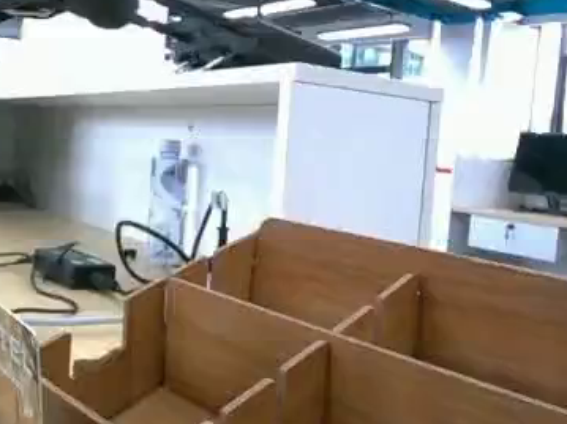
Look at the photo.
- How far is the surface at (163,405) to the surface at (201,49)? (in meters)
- 0.514 m
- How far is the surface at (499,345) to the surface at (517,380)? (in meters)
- 0.013 m
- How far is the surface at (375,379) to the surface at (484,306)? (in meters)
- 0.056 m
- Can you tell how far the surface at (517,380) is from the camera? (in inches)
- 9.9 in
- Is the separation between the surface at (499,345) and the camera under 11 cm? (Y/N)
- N
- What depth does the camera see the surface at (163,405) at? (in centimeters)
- 29.7 cm
